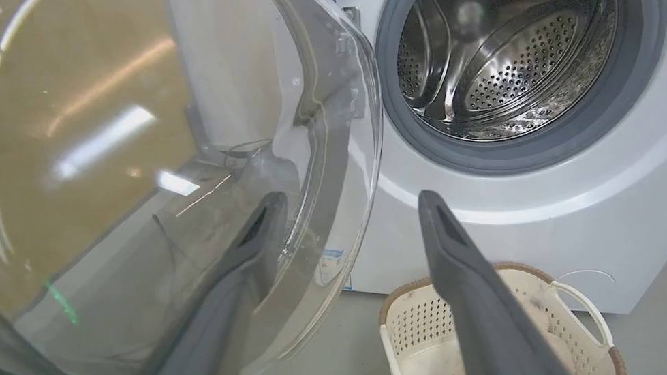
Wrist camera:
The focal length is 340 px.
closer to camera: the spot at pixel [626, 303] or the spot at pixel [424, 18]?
The spot at pixel [626, 303]
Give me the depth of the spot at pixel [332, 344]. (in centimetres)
About 63.4 cm
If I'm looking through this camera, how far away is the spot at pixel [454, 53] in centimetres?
About 74.6 cm
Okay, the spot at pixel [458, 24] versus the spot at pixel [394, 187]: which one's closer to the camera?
The spot at pixel [394, 187]
